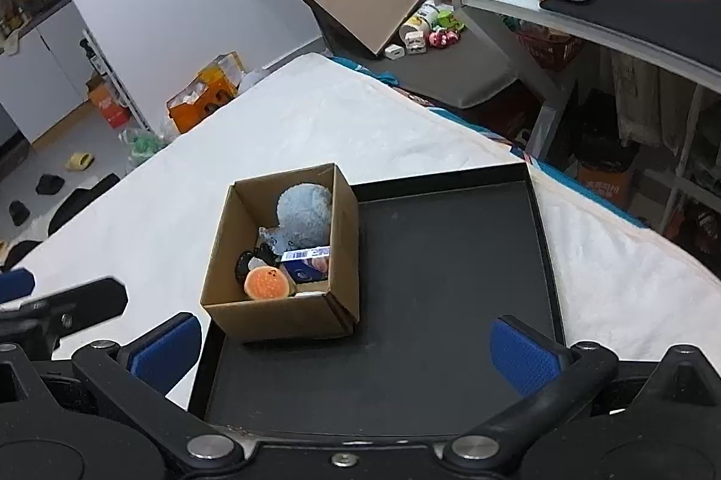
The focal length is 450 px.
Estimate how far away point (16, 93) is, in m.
2.26
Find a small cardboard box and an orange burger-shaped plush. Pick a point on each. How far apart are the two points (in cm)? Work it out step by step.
Small cardboard box: pixel (272, 321), depth ≈ 47.8 cm
Orange burger-shaped plush: pixel (266, 283), depth ≈ 54.0 cm
Difference in the image plane ≈ 3.6 cm
Depth difference = 54.0 - 47.8 = 6.2 cm
Distance = sqrt(difference in the image plane^2 + depth difference^2) = sqrt(3.6^2 + 6.2^2) = 7.2 cm
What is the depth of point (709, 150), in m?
0.66
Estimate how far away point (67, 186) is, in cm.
198.8
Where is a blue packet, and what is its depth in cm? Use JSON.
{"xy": [307, 261], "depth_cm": 53.9}
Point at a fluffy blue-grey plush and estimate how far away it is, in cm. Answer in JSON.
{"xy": [303, 209], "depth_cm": 54.7}
